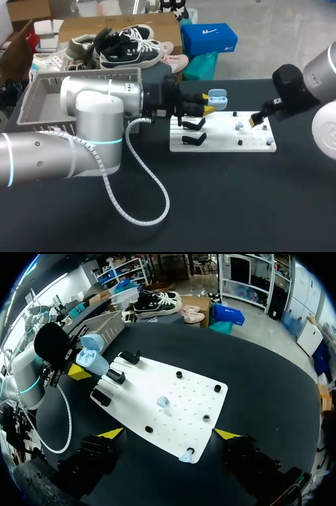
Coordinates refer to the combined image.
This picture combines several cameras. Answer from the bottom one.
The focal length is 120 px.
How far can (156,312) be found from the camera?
0.62 meters

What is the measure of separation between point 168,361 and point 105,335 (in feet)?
0.85

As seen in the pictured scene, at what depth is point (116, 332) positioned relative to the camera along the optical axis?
395 mm

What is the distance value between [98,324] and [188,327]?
0.44 meters

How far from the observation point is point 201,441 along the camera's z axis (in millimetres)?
166

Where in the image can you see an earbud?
(162, 401)

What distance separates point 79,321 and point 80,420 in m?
1.24

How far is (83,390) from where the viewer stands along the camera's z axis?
0.29 meters

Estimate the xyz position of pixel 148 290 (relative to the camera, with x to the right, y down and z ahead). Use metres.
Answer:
(-0.459, -2.146, 2.150)

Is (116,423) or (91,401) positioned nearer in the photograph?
(116,423)

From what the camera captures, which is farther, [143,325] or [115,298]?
[115,298]

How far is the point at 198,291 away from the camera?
96.56 inches

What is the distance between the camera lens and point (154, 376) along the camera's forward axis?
0.826 feet

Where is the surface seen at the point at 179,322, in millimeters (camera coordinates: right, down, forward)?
(68, -342, 631)

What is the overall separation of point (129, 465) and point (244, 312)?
2706 millimetres

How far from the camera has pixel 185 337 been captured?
314 mm

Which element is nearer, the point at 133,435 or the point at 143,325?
the point at 133,435

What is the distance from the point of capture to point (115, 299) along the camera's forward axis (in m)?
1.23
